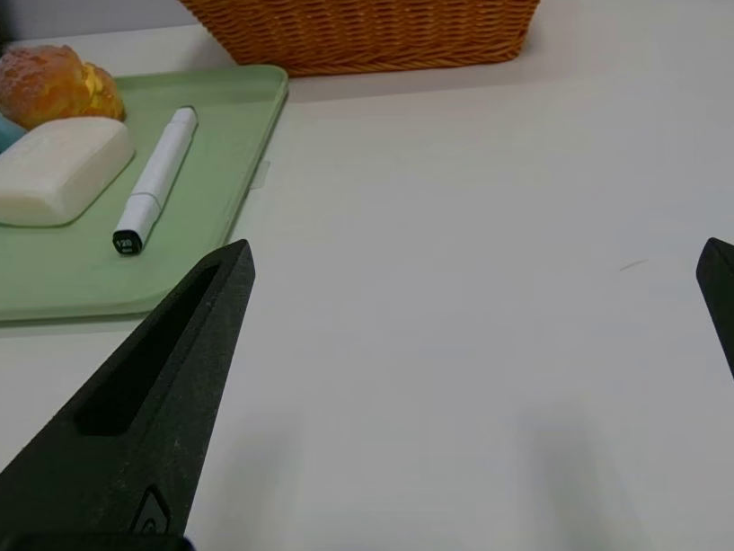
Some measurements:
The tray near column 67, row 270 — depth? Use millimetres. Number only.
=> 316
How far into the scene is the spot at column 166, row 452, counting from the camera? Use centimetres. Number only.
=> 8.2
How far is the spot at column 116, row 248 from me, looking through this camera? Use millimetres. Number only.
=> 311
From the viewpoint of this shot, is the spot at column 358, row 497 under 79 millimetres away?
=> no
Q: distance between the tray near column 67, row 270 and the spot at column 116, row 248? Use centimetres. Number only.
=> 2.9
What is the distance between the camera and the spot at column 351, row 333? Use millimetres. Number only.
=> 253
